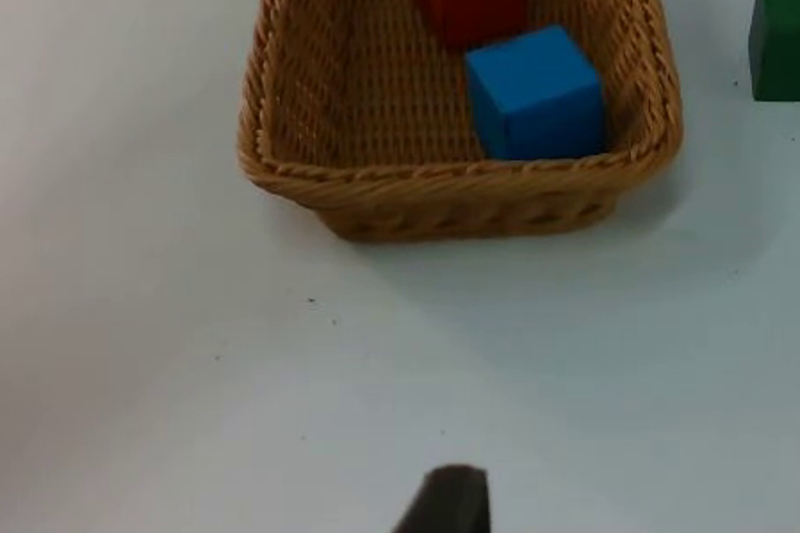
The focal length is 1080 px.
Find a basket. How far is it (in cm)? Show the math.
Position in the image: (282, 70)
Endpoints: (254, 37), (665, 21)
Apparent size = sqrt((665 - 254)^2 + (37 - 21)^2) = 411 px
True size ≈ 19.6 cm
Depth = focal length * true size / apparent size = 1080 * 19.6 / 411 = 51.5 cm
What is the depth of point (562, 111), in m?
0.49
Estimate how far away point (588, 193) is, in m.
0.47
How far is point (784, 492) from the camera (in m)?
0.43
